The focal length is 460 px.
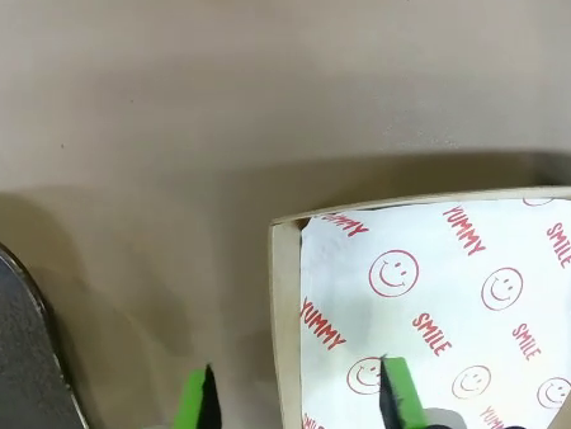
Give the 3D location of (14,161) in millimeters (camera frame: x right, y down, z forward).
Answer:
(-94, -19, 140)

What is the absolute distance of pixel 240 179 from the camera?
0.474ft

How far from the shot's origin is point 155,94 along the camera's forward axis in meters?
0.136

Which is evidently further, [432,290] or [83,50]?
[432,290]

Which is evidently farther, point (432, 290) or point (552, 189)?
point (432, 290)

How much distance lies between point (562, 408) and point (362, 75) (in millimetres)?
169

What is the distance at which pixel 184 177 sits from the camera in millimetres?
144

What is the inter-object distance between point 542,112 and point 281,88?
9.0 centimetres

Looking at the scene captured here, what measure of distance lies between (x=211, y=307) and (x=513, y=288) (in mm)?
111

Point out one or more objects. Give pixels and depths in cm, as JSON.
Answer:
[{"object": "empty paper box", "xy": [470, 333], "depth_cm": 16.1}]

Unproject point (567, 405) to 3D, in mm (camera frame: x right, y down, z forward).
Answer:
(126, 85, 165)

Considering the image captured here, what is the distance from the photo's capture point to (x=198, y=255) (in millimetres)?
151

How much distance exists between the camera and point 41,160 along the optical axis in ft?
0.460

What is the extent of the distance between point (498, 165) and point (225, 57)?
0.097m

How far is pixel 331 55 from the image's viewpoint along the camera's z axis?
0.441 feet

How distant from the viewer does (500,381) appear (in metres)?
0.169

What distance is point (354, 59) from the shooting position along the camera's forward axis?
0.135 metres
